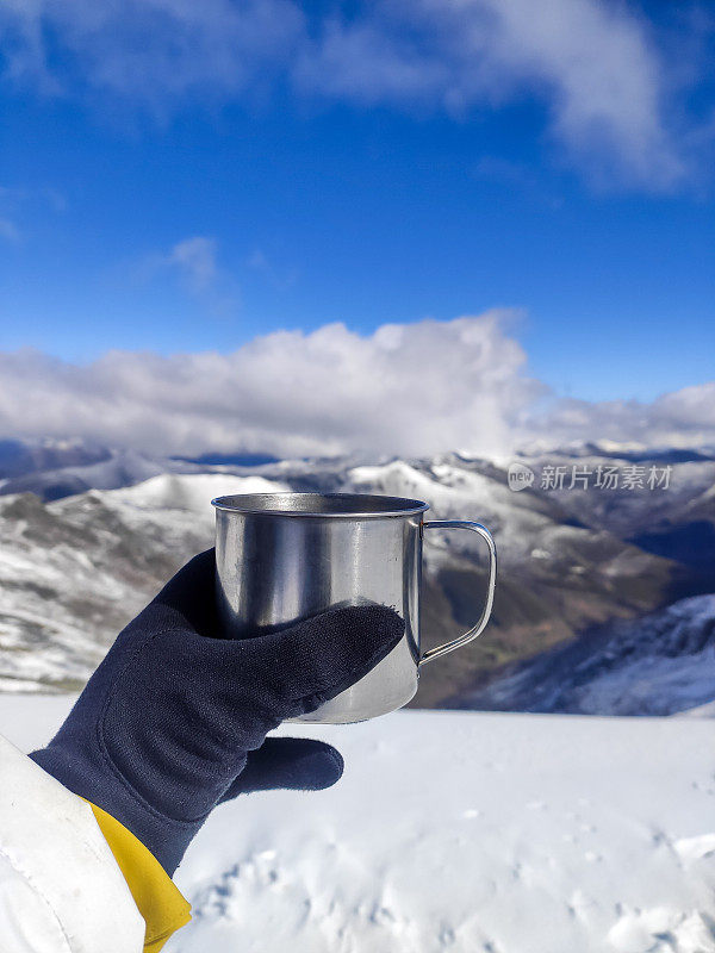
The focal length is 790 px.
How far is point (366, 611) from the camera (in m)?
0.273
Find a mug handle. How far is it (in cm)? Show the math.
Position in the image: (489, 589)
Edge pixels: (460, 647), (474, 523)
Span in pixels = sqrt((474 - 460)^2 + (647 - 523)^2) = 125 px
True span: about 5.0 cm
Depth = focal length * true span / span in pixels = 790 * 5.0 / 125 = 31.6 cm
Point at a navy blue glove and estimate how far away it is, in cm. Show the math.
Position in the image: (206, 710)
Edge pixels: (67, 785), (392, 610)
Span in pixels = sqrt((392 - 67)^2 + (785 - 610)^2) = 369 px
True span: about 14.4 cm
Depth = focal length * true span / span in pixels = 790 * 14.4 / 369 = 30.8 cm
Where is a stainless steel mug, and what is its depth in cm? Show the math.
Position in the image: (331, 574)
Edge pixels: (217, 517), (465, 643)
Span in pixels = sqrt((465 - 217)^2 + (643 - 517)^2) = 278 px
True span: about 9.8 cm
Depth = focal length * true span / span in pixels = 790 * 9.8 / 278 = 27.8 cm
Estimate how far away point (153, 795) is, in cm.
31.1
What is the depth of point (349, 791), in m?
0.457
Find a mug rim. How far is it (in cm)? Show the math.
Position in the image: (316, 510)
Edge pixels: (211, 503), (428, 508)
Span in pixels = sqrt((428 - 211)^2 + (508 - 503)^2) = 217 px
True span: about 9.2 cm
Depth = focal length * true span / span in pixels = 790 * 9.2 / 217 = 33.5 cm
